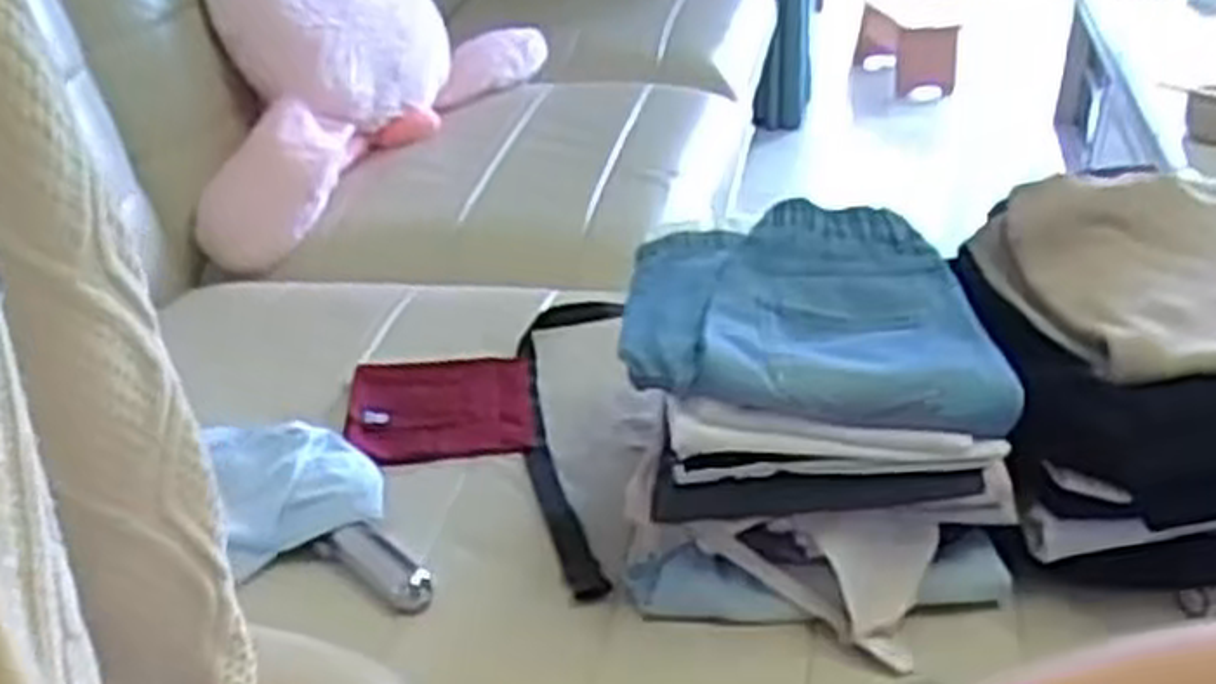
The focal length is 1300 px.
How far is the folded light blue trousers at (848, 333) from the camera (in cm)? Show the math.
Edge pixels: (619, 340), (1022, 386)
Real size ≈ 30.8 cm
Size in pixels = √((1022 − 619)² + (386 − 340)²) = 406 px
Distance from the camera = focal length × real size ÷ size in pixels = 1300 × 30.8 ÷ 406 = 98.6 cm
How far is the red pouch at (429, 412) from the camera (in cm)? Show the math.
Edge pixels: (345, 420), (536, 410)
Real size ≈ 18.3 cm
Size in pixels = √((536 − 345)² + (420 − 410)²) = 191 px
Distance from the camera = focal length × real size ÷ size in pixels = 1300 × 18.3 ÷ 191 = 124.6 cm
